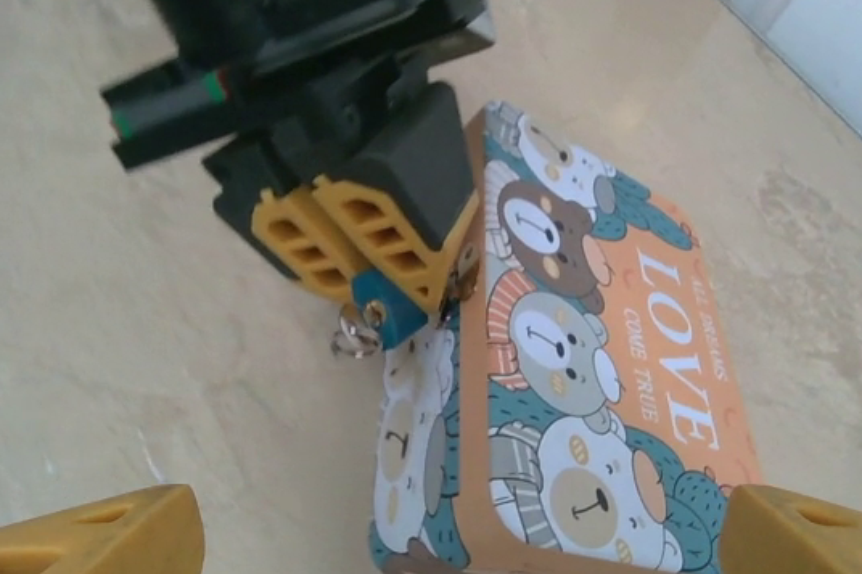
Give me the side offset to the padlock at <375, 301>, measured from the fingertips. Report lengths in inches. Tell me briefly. Estimate: 1.0 in to the left.
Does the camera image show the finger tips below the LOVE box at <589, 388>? Yes.
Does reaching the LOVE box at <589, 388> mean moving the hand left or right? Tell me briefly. Right, no doubt.
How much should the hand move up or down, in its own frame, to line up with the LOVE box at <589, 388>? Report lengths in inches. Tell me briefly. The gripper should go 1.9 in down.
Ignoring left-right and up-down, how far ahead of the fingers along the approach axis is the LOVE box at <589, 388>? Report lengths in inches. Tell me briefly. Estimated 4.0 in.
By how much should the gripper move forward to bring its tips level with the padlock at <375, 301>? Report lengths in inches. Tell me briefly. I'd say 3.9 in.
